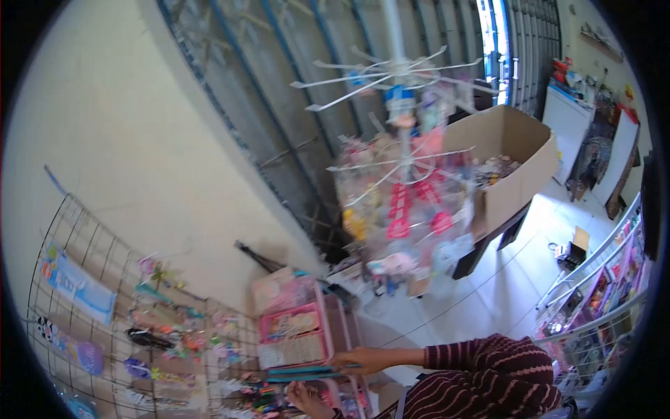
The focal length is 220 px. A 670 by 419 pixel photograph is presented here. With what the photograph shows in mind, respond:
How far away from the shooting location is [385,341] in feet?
3.380

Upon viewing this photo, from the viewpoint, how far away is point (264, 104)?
0.667 metres

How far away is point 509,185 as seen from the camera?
49.8 cm

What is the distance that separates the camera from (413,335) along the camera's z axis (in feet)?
3.297

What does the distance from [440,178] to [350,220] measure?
0.830 feet

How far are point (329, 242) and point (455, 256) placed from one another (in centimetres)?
90.6

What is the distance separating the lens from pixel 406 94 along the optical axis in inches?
11.17

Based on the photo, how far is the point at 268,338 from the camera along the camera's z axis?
687 mm

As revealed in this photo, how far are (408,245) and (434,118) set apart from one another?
279mm

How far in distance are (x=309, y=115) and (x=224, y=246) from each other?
65.3 centimetres

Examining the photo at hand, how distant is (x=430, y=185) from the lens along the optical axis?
0.468m

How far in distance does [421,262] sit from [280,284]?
525 mm

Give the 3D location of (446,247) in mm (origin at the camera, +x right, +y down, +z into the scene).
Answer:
(261, 96, 426)

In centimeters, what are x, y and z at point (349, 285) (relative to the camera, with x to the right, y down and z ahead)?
(11.7, 48.5, 122.4)

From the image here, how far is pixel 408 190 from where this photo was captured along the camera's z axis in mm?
483

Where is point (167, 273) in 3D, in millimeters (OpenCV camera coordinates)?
(-447, 189, 443)

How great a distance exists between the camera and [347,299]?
50.07 inches

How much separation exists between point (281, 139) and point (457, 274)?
123.3cm
